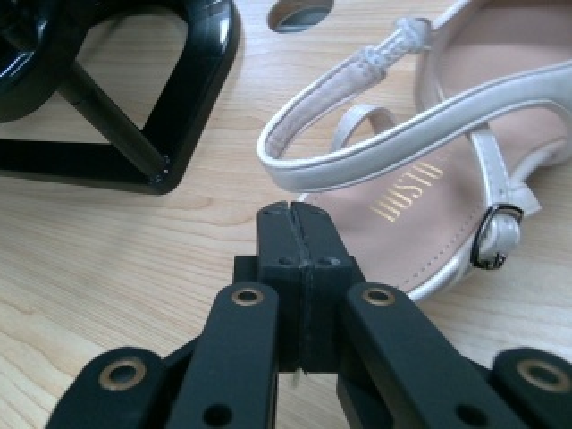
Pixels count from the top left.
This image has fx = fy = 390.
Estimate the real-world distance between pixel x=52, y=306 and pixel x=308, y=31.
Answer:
24.2 cm
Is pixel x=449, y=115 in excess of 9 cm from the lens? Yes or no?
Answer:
yes
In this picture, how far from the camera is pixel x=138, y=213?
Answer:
23.5 cm
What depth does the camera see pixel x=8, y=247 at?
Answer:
25.7 cm
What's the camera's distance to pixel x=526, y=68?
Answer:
19.0 cm
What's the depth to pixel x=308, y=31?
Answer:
26.8 cm
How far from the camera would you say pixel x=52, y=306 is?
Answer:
22.1 cm
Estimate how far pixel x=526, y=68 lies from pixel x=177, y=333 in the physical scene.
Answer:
21.0 cm
